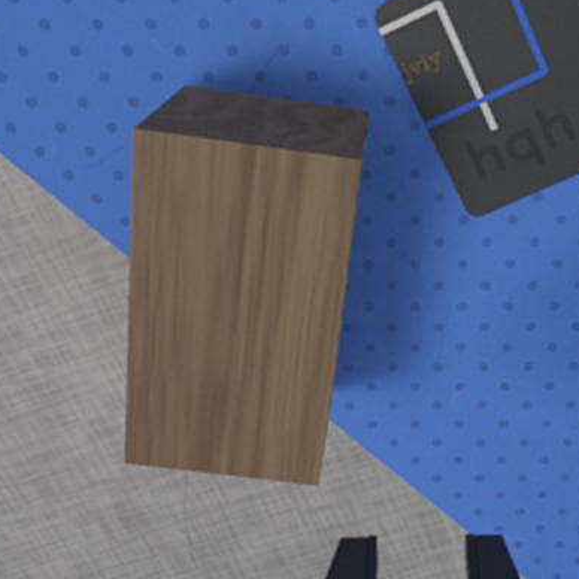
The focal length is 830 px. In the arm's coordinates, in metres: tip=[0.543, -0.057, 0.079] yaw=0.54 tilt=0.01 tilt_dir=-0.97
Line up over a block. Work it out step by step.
Block: pixel (238, 281)
Where the gripper would land: (417, 357)
Gap right in the picture ≈ -0.036 m
Gap up in the picture ≈ 0.040 m
Picture right, in the arm's axes = (cos(yaw), sin(yaw)) = (cos(0.54), sin(0.54)) = (0.858, 0.514)
Picture up, in the arm's axes = (-sin(yaw), cos(yaw)) = (-0.514, 0.858)
Move = gap right × picture right + gap up × picture up = -0.036 × (0.858, 0.514) + 0.040 × (-0.514, 0.858) = (-0.051, 0.016) m
Target = tip + move = (0.543, -0.057) + (-0.051, 0.016) = (0.492, -0.041) m
Distance to move = √((-0.051)² + 0.016²) = 0.053 m
Already lined up (within 0.02 m)? 0.053 ≥ 0.02, so no
